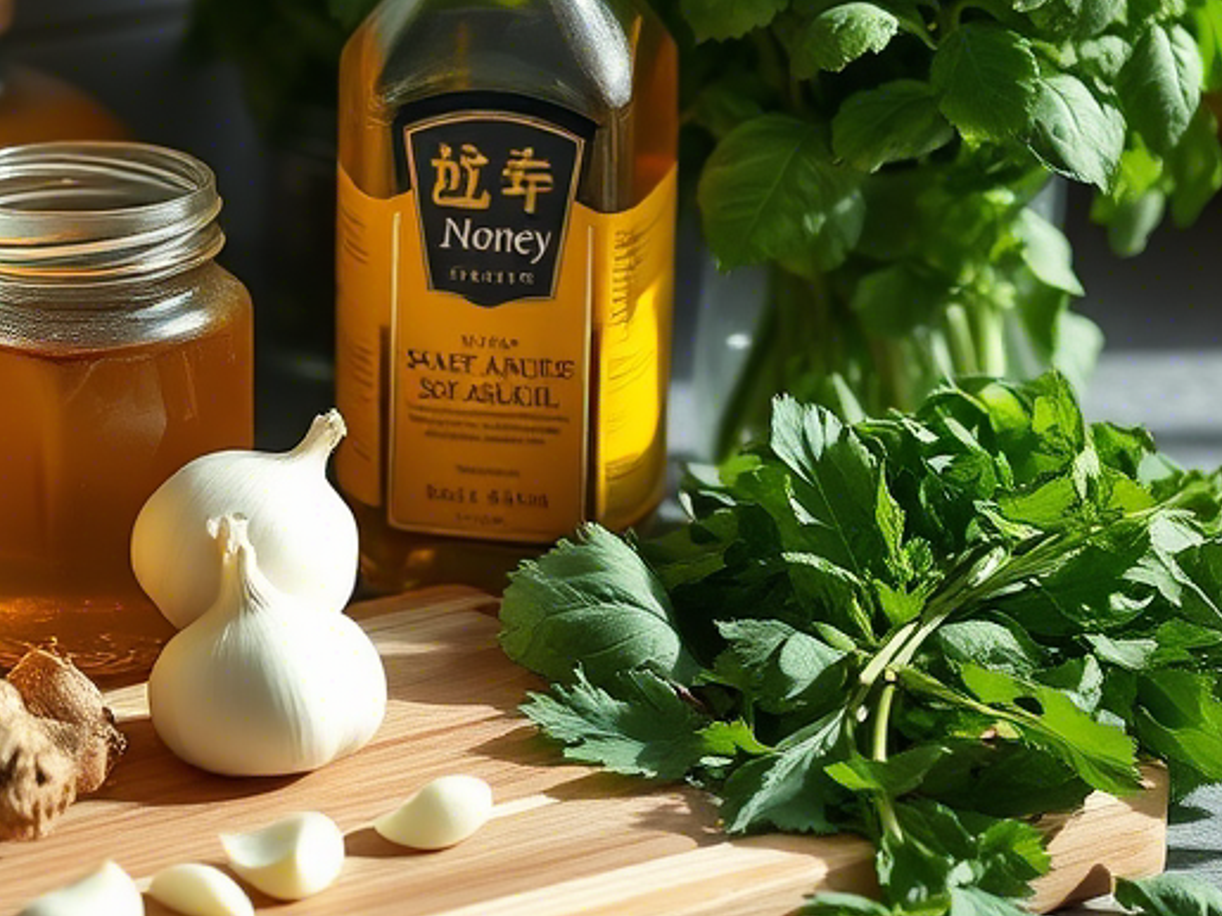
So how far is the amber glass bottle at (501, 148) from the glass jar with honey at (77, 380) (millimeters)?
109 millimeters.
Depth reading at the glass jar with honey at (77, 380) (millimeters)?
1172 millimeters.
camera to the spot at pixel (345, 867) distance pls
Report lengths in millimeters.
1058 millimeters.
From the camera, how far is the amber glass bottle at (501, 148) (millimeters)?
1175 millimeters.
